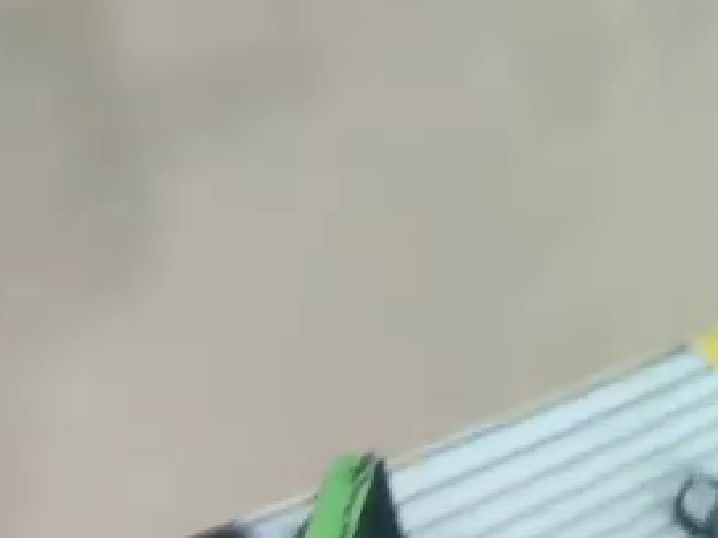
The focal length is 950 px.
Between the surface at [237, 123] and the surface at [313, 247], what's the distance?
A) 72 mm
B) 22 mm
C) 39 mm
A)
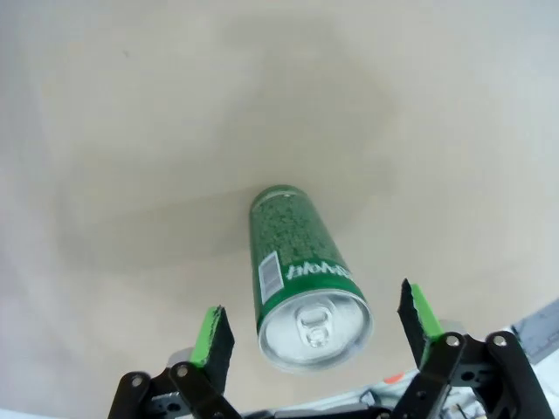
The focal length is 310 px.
Between the surface at [190, 339] and the surface at [317, 154], what's the distance?
A) 214 mm
B) 51 mm
C) 25 mm
D) 105 mm
A)
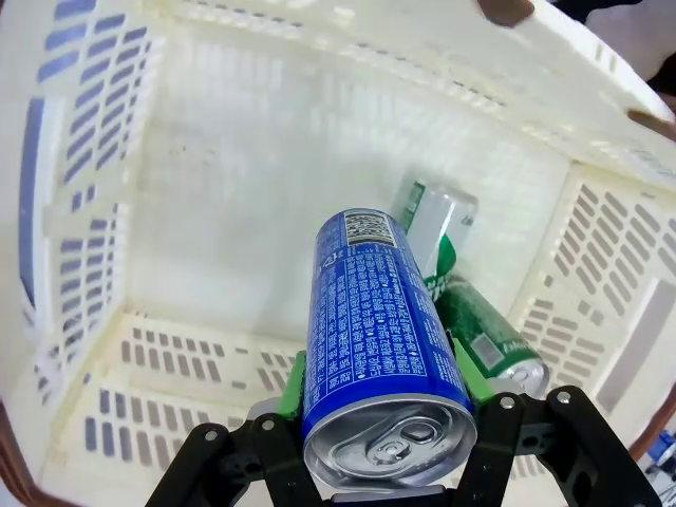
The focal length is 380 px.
Between the surface at [474, 163] and the surface at [498, 42], what's the distance?
A) 189 mm
B) 338 mm
A)
